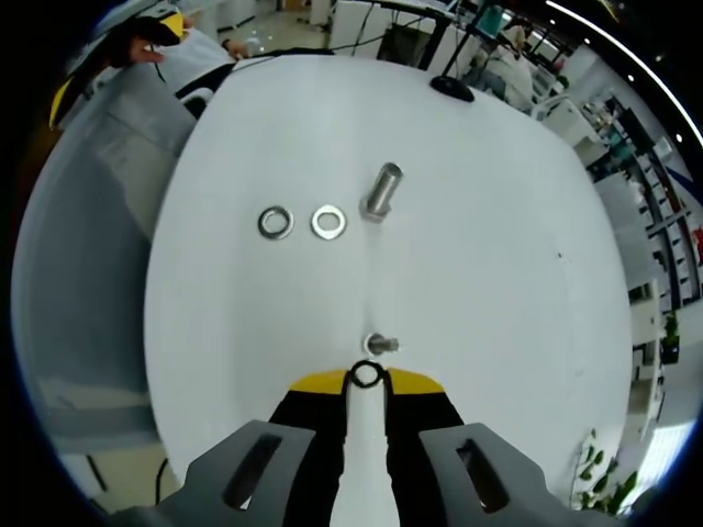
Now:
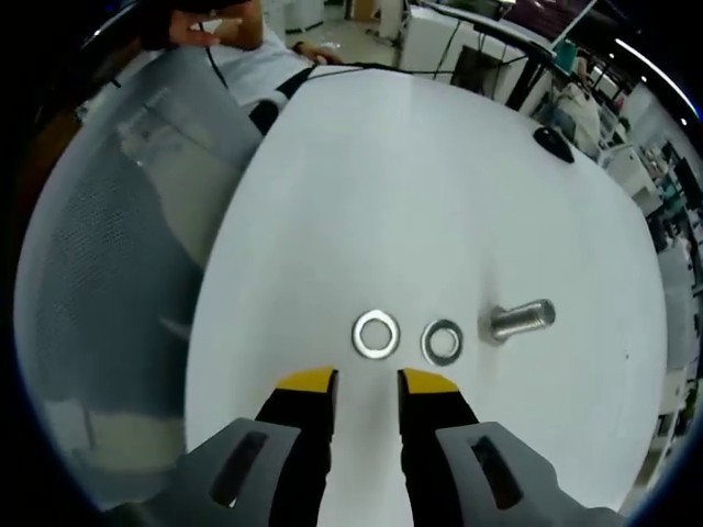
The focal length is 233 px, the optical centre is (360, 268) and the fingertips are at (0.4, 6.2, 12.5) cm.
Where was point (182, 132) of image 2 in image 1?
[135, 130]
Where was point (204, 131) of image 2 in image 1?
[152, 127]
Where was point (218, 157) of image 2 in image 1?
[163, 147]
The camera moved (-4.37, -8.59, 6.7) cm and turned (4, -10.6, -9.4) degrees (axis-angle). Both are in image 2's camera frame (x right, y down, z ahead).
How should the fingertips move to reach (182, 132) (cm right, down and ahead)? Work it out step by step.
In image 1: (135, 130)
Lens distortion: too large to triangulate
Depth ≈ 14.6 cm
Right of the camera ≈ -17.1 cm
Down from the camera ≈ -13.1 cm
Offset = (right, down, depth) − fingertips = (-17.1, -13.1, 14.6) − (0.4, 6.2, 12.5) = (-17.5, -19.3, 2.1) cm
Would closing now pinch that exact spot? no
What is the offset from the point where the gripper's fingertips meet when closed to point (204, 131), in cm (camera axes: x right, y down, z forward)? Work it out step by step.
In image 1: (152, 127)
Lens distortion: too large to triangulate
Depth ≈ 16.6 cm
Right of the camera ≈ -15.7 cm
Down from the camera ≈ -13.9 cm
Offset = (right, down, depth) − fingertips = (-15.7, -13.9, 16.6) − (0.4, 6.2, 12.5) = (-16.1, -20.1, 4.1) cm
Would closing now pinch that exact spot? no
